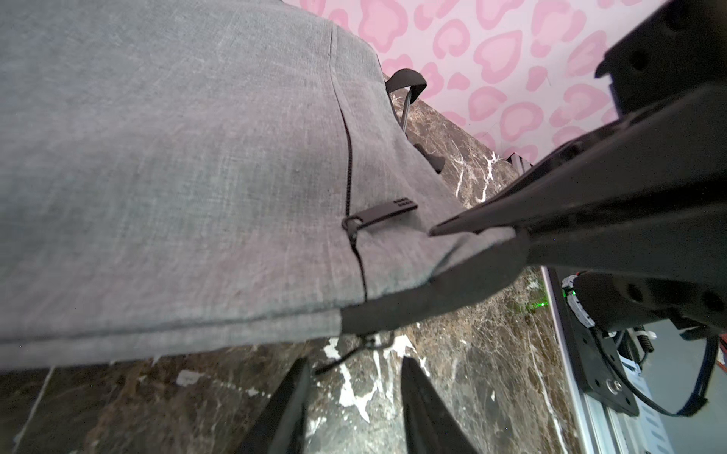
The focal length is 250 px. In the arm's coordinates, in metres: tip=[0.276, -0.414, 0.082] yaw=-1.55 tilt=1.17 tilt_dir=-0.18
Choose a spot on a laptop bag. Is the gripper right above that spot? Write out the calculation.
Laptop bag: at (177, 177)
Going straight down, the gripper lands at: (307, 391)
Error right in the image ≈ -0.075 m
Error up in the image ≈ 0.049 m
Image right, in the arm's axes = (cos(yaw), sin(yaw)) = (cos(-1.55), sin(-1.55)) = (0.021, -1.000)
Image up, in the arm's axes = (-sin(yaw), cos(yaw)) = (1.000, 0.021)
Move = error right · image right + error up · image up = -0.075 · (0.021, -1.000) + 0.049 · (1.000, 0.021) = (0.047, 0.076) m
Goal = tip + move = (0.276, -0.414) + (0.047, 0.076) = (0.323, -0.338) m
Distance to move = √(0.047² + 0.076²) = 0.089 m
Lined up (within 0.02 m)? 0.089 ≥ 0.02, so no
